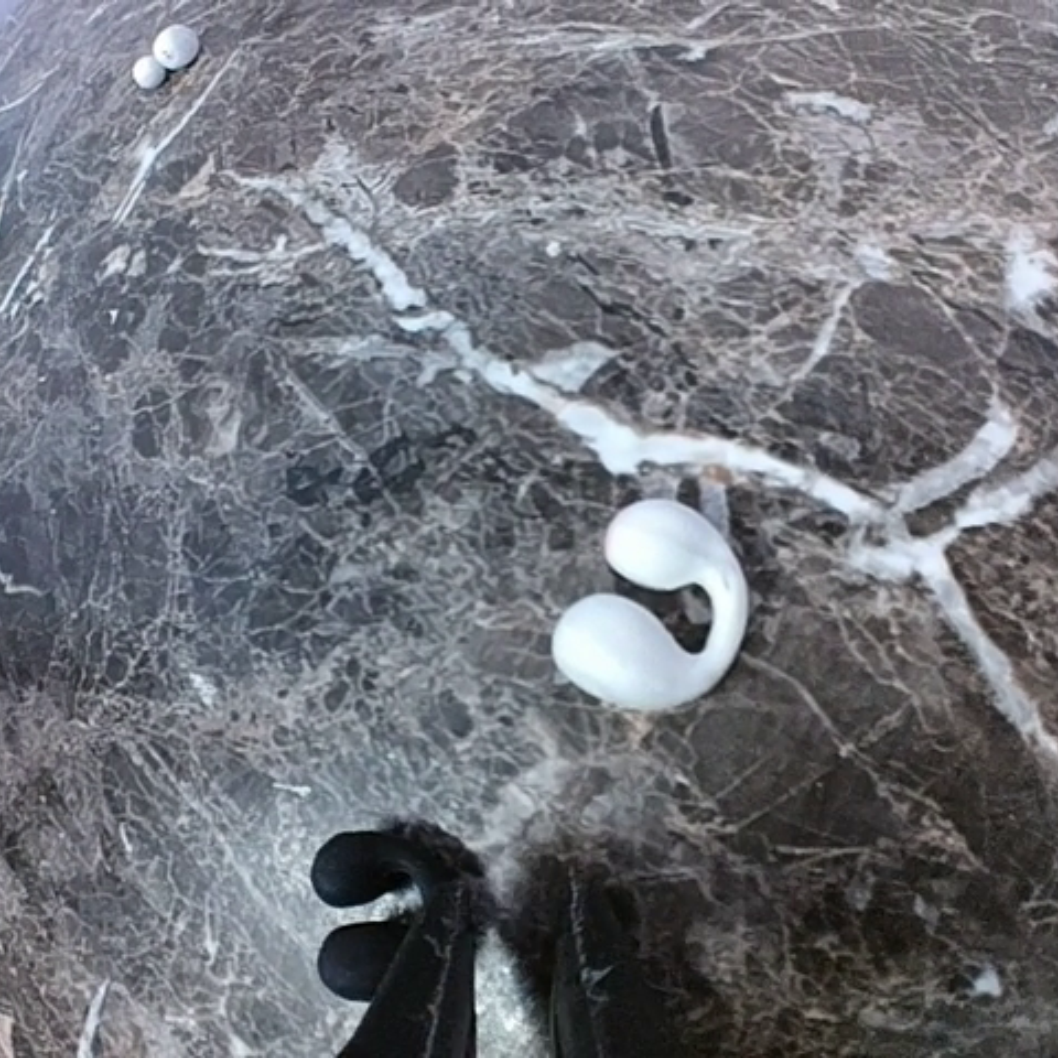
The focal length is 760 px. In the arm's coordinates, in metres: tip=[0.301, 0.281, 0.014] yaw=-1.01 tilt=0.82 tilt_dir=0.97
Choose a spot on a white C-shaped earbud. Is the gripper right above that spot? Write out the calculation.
White C-shaped earbud: pixel (611, 649)
Going straight down, the gripper lands at: (532, 905)
Error right in the picture ≈ 0.017 m
Error up in the picture ≈ 0.036 m
Picture right, in the arm's axes = (cos(yaw), sin(yaw)) = (cos(-1.01), sin(-1.01)) = (0.532, -0.847)
Picture up, in the arm's axes = (-sin(yaw), cos(yaw)) = (0.847, 0.532)
Move = error right * picture right + error up * picture up = 0.017 * (0.532, -0.847) + 0.036 * (0.847, 0.532) = (0.040, 0.005) m
Goal = tip + move = (0.301, 0.281) + (0.040, 0.005) = (0.341, 0.286) m
Distance to move = sqrt(0.040^2 + 0.005^2) = 0.040 m
Lined up (within 0.02 m)? 0.040 >= 0.02, so no
